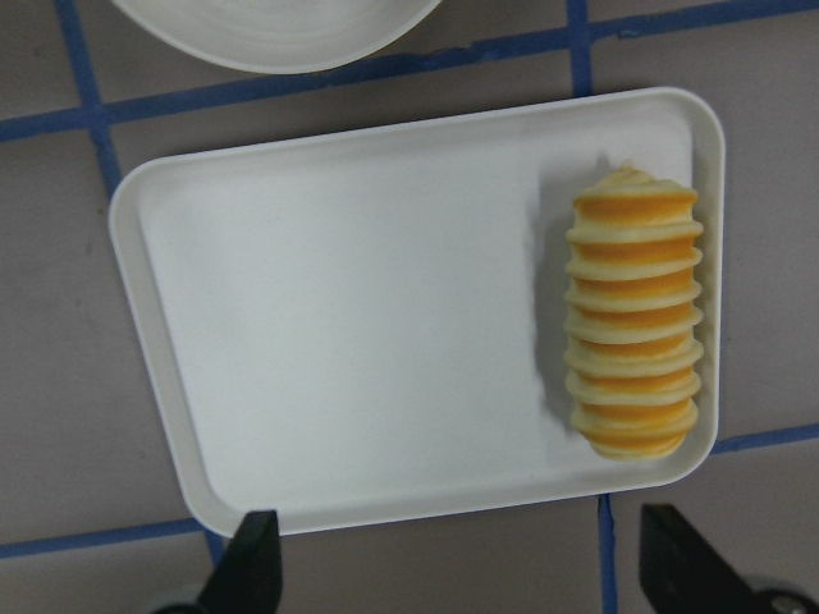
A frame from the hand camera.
- the white tray width, estimated: 312mm
- depth at the white tray: 329mm
- the bread camera range: 285mm
